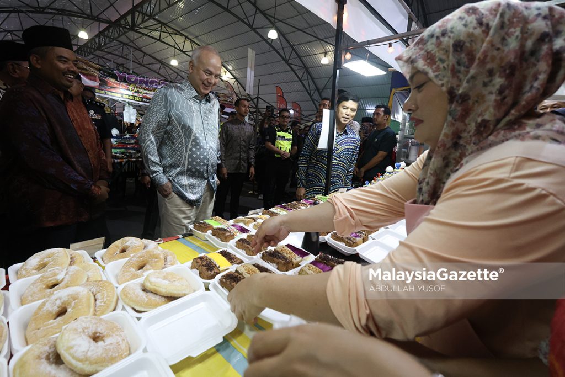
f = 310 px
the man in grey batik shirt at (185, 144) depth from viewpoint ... 5.9 feet
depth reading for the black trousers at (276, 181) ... 14.0 feet
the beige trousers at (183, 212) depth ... 6.1 feet
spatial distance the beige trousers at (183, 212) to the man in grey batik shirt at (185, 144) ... 1.4 feet
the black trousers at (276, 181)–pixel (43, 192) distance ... 9.9 feet
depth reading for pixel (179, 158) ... 5.9 feet
